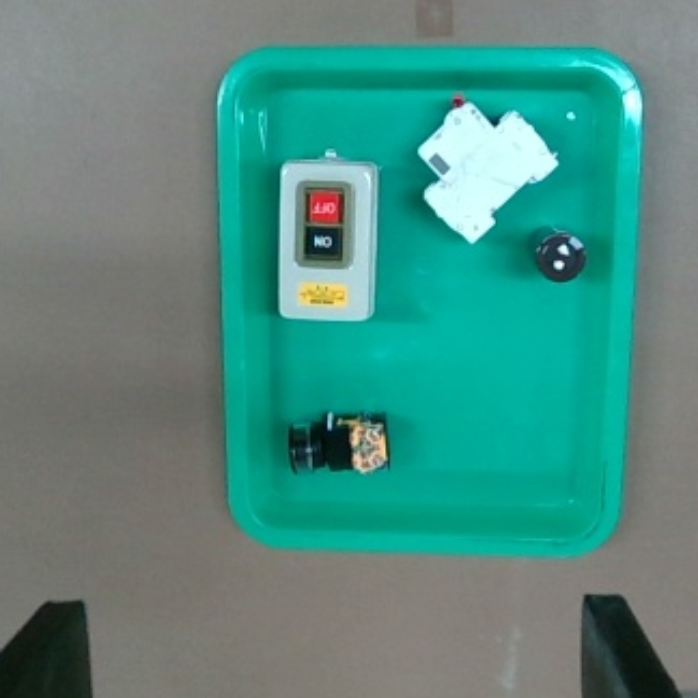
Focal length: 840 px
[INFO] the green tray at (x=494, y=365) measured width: 262 mm
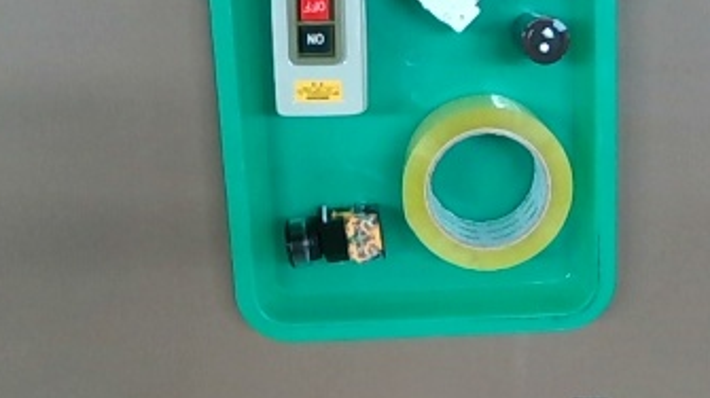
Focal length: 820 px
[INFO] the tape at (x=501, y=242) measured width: 109 mm
